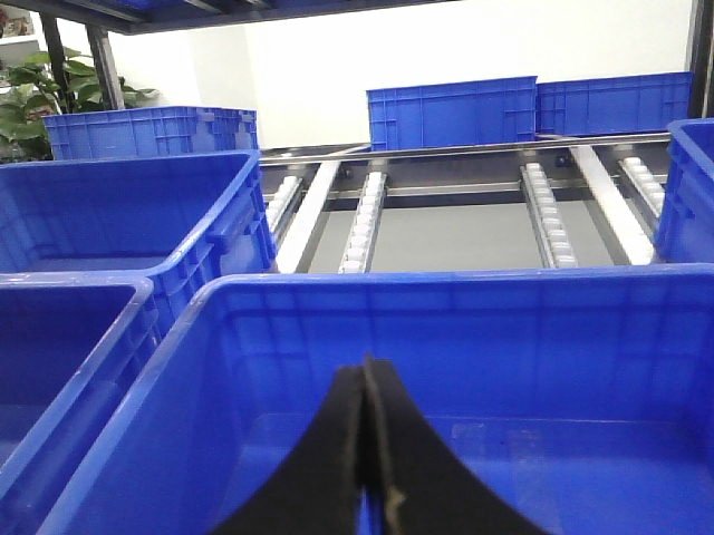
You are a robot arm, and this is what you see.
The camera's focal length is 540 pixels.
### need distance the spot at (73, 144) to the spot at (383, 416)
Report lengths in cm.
~166.8 centimetres

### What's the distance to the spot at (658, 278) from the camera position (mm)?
I'd say 412 millimetres.

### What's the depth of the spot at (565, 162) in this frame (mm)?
It's 1037 millimetres away.

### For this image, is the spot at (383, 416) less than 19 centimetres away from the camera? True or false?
true

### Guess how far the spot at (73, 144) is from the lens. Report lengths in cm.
It's about 151.6 centimetres away.

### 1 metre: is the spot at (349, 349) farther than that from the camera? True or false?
false

